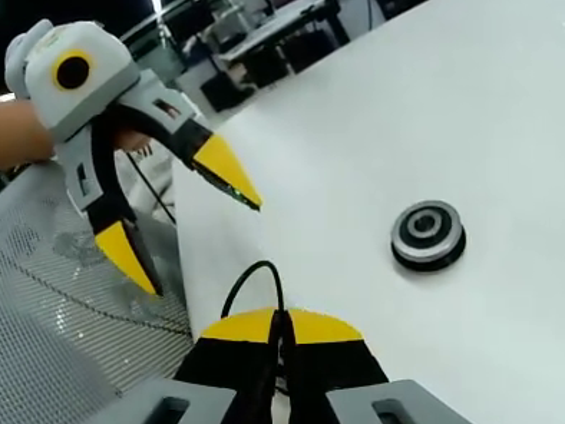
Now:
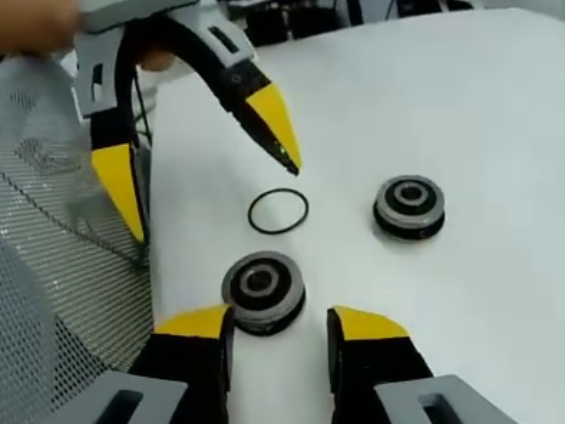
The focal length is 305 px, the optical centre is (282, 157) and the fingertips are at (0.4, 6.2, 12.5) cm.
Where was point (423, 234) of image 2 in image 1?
[447, 260]
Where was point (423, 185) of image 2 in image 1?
[435, 210]
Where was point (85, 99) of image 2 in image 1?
[78, 196]
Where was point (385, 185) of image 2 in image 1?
[398, 220]
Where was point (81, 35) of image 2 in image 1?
[58, 144]
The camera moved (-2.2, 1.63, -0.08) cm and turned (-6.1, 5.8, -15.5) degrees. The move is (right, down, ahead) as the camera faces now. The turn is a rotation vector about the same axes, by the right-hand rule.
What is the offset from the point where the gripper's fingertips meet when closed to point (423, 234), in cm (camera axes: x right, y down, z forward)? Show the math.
Match in image 1: (447, 260)
Lens distortion: significant, but it mostly cancels in the depth
Without the rotation = (447, 260) rotated by (6.1, -5.8, 15.5) degrees = (378, 255)
Parallax in x = 378 - 423 = -45 px
Pixels from centre = 378 - 282 = 96 px
Depth = (focal length · move right - pixels from centre · move ahead) / parallax = (305 · (-2.2) - 96 · (-0.08)) / (-45) = (-671 - (-7.68)) / (-45) = -663.32 / (-45) = 14.7 cm
Right of the camera ≈ 7.6 cm
Down from the camera ≈ 4.1 cm
Offset = (right, down, depth) - fingertips = (7.6, 4.1, 14.7) - (0.4, 6.2, 12.5) = (7.2, -2.1, 2.2) cm
Between the fingers? no
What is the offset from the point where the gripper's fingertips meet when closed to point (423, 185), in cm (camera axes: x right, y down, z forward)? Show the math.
Match in image 1: (435, 210)
Lens distortion: significant, but it mostly cancels in the depth
Without the rotation = (435, 210) rotated by (6.1, -5.8, 15.5) degrees = (382, 208)
Parallax in x = 382 - 423 = -41 px
Pixels from centre = 382 - 282 = 100 px
Depth = (focal length · move right - pixels from centre · move ahead) / parallax = (305 · (-2.2) - 100 · (-0.08)) / (-41) = (-671 - (-8)) / (-41) = -663 / (-41) = 16.2 cm
Right of the camera ≈ 8.2 cm
Down from the camera ≈ 1.6 cm
Offset = (right, down, depth) - fingertips = (8.2, 1.6, 16.2) - (0.4, 6.2, 12.5) = (7.8, -4.6, 3.7) cm
Between the fingers? no
